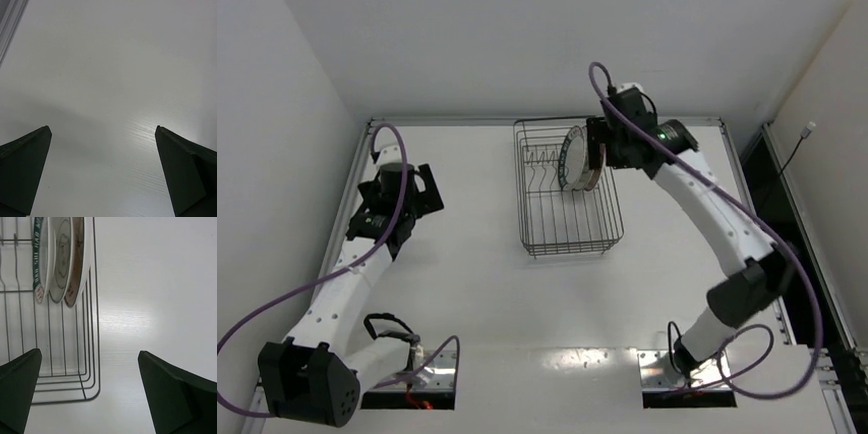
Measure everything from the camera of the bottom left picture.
side offset the orange-brown design at pixel (78, 257): 1.3 cm to the left
